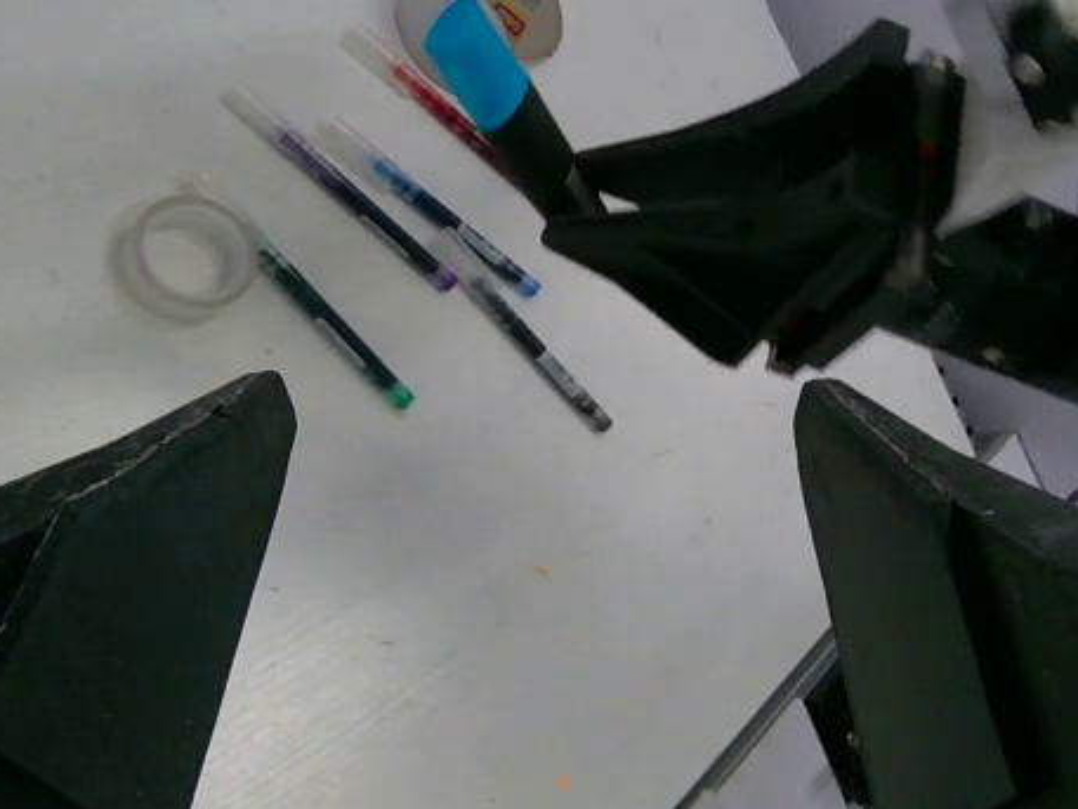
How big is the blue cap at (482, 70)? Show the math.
Actual span ≈ 3.5 cm
Edges: (443, 10), (511, 115)
Span in the image = sqrt((511 - 443)^2 + (115 - 10)^2) = 125 px
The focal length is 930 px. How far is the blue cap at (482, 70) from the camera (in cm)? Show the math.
Distance = focal length * actual span / span in the image = 930 * 3.5 / 125 = 26.0 cm
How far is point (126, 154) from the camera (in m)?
0.390
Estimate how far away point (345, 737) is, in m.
0.377
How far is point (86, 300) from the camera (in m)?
0.362
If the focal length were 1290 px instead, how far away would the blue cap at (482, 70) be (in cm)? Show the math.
Distance = focal length * actual span / span in the image = 1290 * 3.5 / 125 = 36.1 cm
